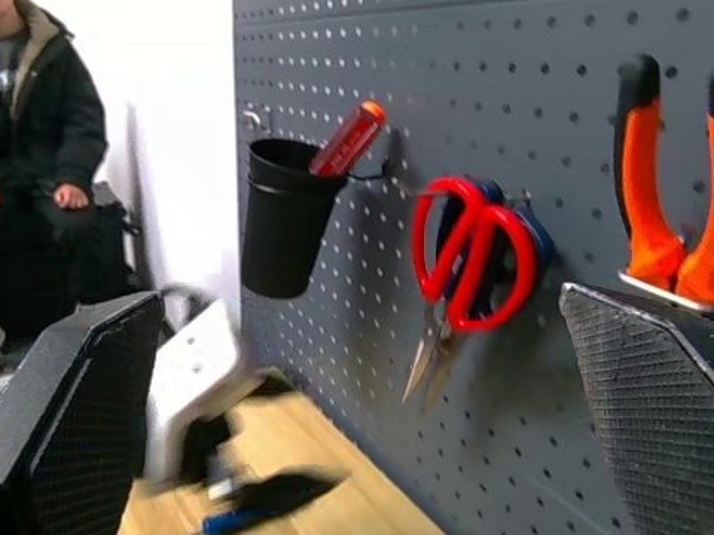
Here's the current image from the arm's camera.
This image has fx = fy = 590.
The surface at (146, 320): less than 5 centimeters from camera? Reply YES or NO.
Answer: NO
